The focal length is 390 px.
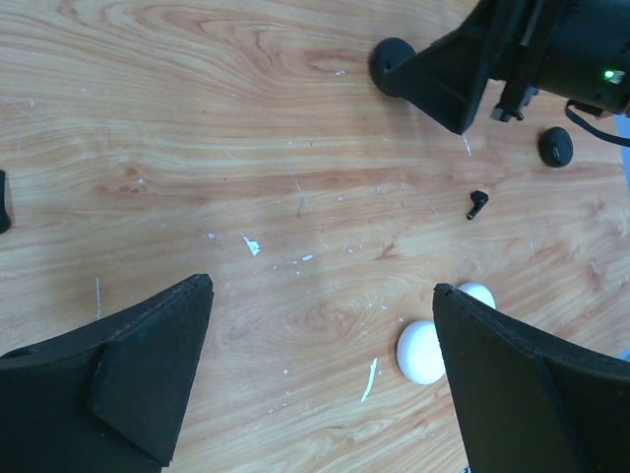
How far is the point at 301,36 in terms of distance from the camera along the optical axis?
0.957 feet

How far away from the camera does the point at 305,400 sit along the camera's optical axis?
0.263 metres

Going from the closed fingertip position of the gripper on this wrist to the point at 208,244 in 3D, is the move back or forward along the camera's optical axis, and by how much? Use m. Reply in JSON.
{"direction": "forward", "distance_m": 0.089}

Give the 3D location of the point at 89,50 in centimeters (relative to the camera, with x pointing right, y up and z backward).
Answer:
(-13.1, 10.6, -21.4)

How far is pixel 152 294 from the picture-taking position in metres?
0.219

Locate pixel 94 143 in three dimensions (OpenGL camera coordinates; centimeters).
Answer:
(-12.6, 5.3, -21.1)

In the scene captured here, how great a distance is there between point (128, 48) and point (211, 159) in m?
0.078

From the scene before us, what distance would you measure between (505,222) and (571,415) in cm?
37.8

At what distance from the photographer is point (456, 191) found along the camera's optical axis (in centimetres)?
36.9

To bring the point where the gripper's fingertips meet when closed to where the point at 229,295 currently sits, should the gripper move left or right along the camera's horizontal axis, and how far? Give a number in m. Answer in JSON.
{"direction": "left", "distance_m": 0.057}

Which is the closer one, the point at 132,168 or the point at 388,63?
the point at 132,168

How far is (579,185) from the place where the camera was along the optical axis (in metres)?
0.506

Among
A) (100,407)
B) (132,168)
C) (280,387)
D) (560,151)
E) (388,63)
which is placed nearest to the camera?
(100,407)

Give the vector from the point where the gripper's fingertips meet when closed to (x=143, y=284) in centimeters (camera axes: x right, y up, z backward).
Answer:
(-10.0, -0.7, -6.8)

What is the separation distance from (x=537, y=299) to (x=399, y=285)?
0.686 feet

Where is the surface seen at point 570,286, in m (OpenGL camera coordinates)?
(0.306, -0.057, -0.467)

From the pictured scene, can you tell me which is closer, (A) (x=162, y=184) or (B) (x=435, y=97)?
(A) (x=162, y=184)

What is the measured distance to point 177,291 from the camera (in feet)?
0.404

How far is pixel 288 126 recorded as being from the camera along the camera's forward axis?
27.8 cm

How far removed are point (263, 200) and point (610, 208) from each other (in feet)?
1.776

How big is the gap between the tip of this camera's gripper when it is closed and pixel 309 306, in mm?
127

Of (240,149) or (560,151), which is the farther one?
(560,151)

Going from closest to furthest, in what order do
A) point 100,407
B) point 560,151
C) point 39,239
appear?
point 100,407, point 39,239, point 560,151

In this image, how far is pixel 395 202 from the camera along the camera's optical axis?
1.068ft

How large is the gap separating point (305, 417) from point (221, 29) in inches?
10.62

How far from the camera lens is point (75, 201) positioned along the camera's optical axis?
0.203 meters

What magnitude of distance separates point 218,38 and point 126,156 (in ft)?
0.339
